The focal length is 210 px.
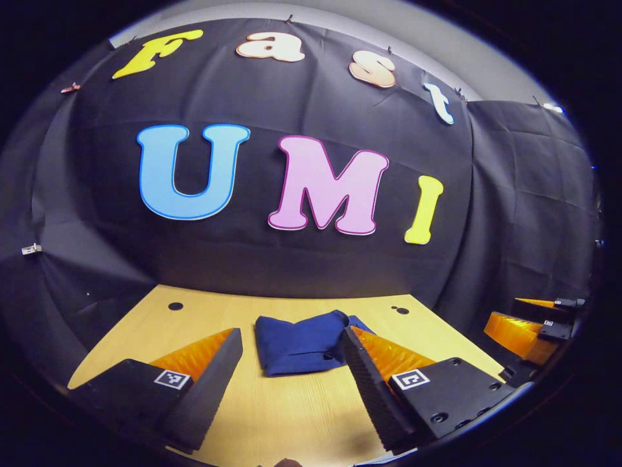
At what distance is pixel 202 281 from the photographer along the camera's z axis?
2.132ft

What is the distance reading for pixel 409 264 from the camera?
79.0 centimetres

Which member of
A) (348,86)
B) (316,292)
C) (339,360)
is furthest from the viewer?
(316,292)

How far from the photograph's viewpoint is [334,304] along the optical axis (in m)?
0.763

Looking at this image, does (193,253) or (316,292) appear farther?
(316,292)

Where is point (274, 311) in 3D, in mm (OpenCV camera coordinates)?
(-124, 307, 668)

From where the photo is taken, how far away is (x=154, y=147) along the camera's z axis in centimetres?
42.3

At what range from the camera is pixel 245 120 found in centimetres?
49.0

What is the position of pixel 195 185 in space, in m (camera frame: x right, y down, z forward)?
(-0.319, -0.156, 0.499)

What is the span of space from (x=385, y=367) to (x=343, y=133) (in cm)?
64.8

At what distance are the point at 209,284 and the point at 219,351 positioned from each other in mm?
651

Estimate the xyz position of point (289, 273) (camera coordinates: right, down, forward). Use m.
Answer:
(-0.070, 0.153, 0.688)

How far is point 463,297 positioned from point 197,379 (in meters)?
1.148

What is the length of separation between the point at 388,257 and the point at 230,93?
83.5 centimetres

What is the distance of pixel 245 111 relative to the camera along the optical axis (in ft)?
1.579

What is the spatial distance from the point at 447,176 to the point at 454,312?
76.3cm

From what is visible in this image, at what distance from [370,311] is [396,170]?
0.597 m

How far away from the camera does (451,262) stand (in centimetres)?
85.2

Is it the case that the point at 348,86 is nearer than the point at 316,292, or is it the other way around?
the point at 348,86

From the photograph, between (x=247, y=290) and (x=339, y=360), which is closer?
(x=339, y=360)

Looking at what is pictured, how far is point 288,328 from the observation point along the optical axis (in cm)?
54.8

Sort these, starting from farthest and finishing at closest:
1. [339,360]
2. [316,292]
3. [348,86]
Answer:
[316,292] > [348,86] > [339,360]

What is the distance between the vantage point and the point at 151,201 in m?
0.468
